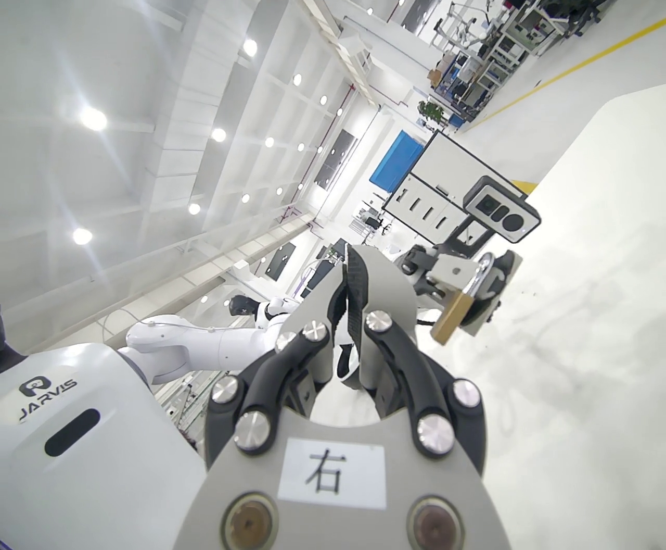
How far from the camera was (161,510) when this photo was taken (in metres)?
0.29

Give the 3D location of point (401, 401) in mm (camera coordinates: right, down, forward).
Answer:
(21, 43, 74)

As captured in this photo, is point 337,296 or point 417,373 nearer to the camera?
point 417,373

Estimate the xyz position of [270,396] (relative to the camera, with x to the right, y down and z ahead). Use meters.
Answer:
(-0.017, 0.038, 0.068)

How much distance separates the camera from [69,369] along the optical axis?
342 mm

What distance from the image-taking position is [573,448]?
0.18 metres

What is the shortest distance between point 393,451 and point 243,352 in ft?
1.83

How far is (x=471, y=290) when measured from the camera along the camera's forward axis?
0.14 meters

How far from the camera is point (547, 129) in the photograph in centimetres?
216.9

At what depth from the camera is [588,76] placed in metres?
1.94

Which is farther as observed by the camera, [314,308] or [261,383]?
[314,308]

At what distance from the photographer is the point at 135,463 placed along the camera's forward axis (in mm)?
316

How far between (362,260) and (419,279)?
0.12m

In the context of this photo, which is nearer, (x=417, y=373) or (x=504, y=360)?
(x=417, y=373)

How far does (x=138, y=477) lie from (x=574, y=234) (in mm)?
689

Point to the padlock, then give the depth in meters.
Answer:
[455,312], 0.135 meters

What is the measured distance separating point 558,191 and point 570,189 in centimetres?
2.9

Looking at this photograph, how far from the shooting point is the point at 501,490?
21.3cm
